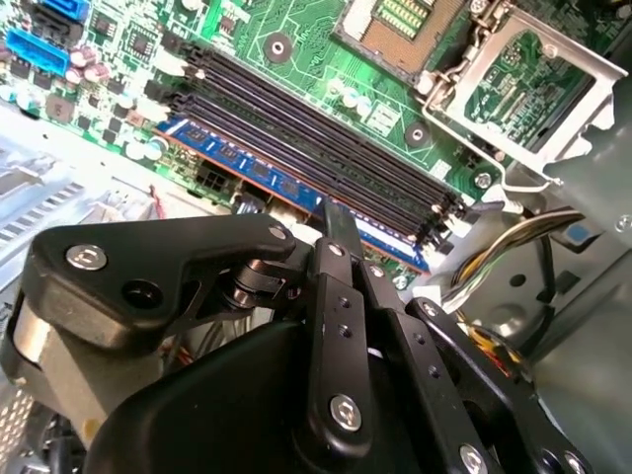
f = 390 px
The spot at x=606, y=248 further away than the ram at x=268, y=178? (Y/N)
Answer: Y
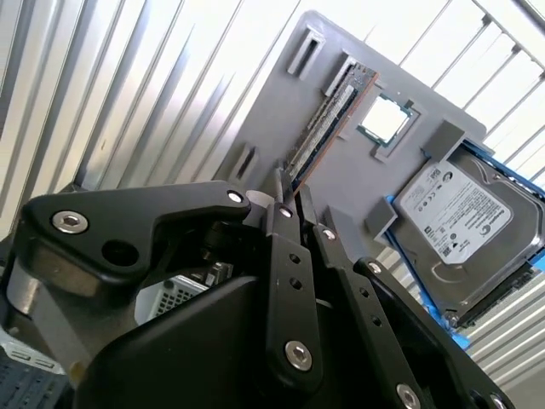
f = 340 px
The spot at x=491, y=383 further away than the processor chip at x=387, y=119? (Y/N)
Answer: N
